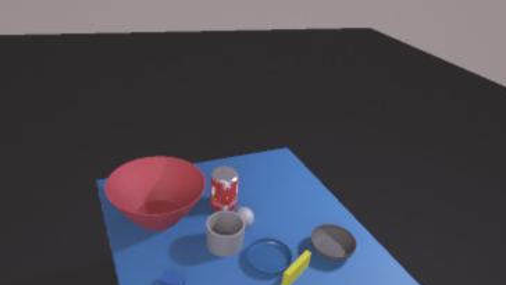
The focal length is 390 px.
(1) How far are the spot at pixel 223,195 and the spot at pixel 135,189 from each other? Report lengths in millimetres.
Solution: around 238 millimeters
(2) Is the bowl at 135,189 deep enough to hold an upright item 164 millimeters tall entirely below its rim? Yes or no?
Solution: no
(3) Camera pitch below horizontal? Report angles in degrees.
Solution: around 30 degrees
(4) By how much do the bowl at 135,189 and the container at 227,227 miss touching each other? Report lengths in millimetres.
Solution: around 47 millimeters
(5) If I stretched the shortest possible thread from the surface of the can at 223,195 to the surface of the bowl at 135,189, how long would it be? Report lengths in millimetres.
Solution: around 19 millimeters
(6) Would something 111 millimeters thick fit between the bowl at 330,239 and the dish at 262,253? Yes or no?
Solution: no
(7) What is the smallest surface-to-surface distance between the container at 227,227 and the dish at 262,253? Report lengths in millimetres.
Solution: around 18 millimeters
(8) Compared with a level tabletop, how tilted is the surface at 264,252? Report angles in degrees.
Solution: around 1 degree
